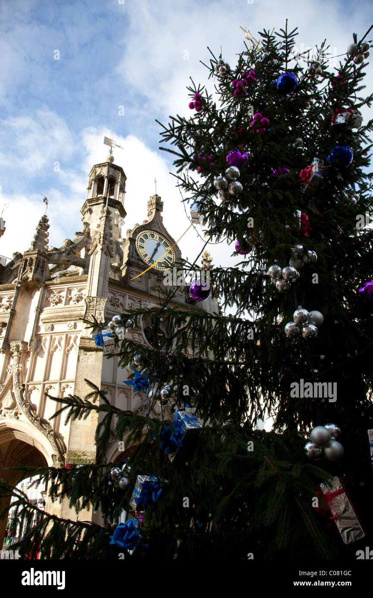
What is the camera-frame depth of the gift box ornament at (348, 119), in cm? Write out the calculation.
Edge pixels: (331, 115), (362, 120)
True size across the view ≈ 30.1 cm
Apparent size = √((362 - 331)² + (120 - 115)²) = 31 px
Focal length ≈ 360 px
Depth = focal length × true size / apparent size = 360 × 30.1 / 31 = 349.5 cm
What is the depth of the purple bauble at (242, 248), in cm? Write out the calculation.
Edge pixels: (234, 247), (252, 247)
True size across the view ≈ 20.0 cm
Apparent size = 252 - 234 = 18 px
Depth = focal length × true size / apparent size = 360 × 20.0 / 18 = 400.0 cm
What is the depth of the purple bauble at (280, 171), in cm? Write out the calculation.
Edge pixels: (271, 175), (288, 169)
True size across the view ≈ 18.4 cm
Apparent size = √((288 - 271)² + (175 - 169)²) = 18 px
Depth = focal length × true size / apparent size = 360 × 18.4 / 18 = 368.0 cm
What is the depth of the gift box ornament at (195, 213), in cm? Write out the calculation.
Edge pixels: (194, 201), (197, 224)
True size across the view ≈ 26.9 cm
Apparent size = √((197 - 194)² + (224 - 201)²) = 23 px
Depth = focal length × true size / apparent size = 360 × 26.9 / 23 = 421.0 cm
